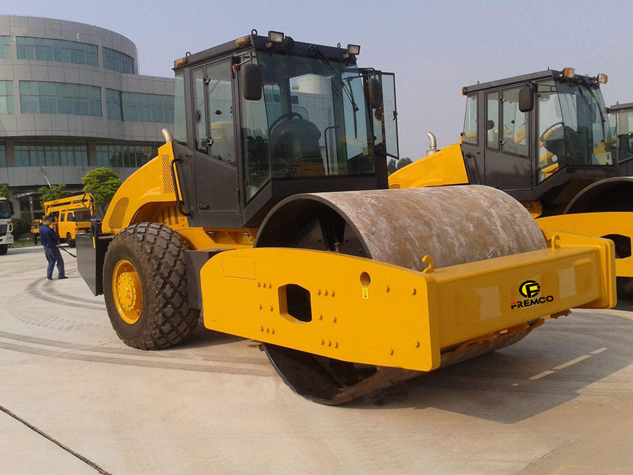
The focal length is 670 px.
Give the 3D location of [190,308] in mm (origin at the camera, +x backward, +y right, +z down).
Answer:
(-6109, -1157, 647)

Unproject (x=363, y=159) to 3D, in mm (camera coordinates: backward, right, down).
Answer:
(-5840, 413, -685)

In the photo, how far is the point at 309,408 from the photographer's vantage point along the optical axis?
453 cm

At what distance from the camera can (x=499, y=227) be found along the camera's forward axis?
15.3ft

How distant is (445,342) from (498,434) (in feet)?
2.52

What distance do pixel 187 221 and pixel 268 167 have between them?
4.95 ft

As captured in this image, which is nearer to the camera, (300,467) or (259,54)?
(300,467)

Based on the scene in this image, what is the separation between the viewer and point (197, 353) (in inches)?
246

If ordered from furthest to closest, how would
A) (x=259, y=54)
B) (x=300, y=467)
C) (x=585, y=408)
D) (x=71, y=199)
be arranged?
(x=71, y=199), (x=259, y=54), (x=585, y=408), (x=300, y=467)

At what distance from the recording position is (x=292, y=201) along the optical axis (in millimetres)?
4387

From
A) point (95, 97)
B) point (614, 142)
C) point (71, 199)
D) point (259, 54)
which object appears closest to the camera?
point (259, 54)

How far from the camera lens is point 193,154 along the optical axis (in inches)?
235

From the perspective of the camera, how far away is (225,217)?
5.68 metres

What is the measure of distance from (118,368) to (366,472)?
3.07m

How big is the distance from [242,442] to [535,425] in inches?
69.4

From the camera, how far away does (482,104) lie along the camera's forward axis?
356 inches

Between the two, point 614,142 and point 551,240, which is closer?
point 551,240

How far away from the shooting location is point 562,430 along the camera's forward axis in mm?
3926

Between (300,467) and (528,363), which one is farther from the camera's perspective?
(528,363)

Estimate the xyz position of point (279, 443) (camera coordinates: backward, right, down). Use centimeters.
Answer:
(-394, -22, 122)

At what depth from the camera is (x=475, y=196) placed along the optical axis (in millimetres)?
4898

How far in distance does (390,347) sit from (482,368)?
193cm

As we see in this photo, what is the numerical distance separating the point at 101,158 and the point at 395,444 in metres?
55.9
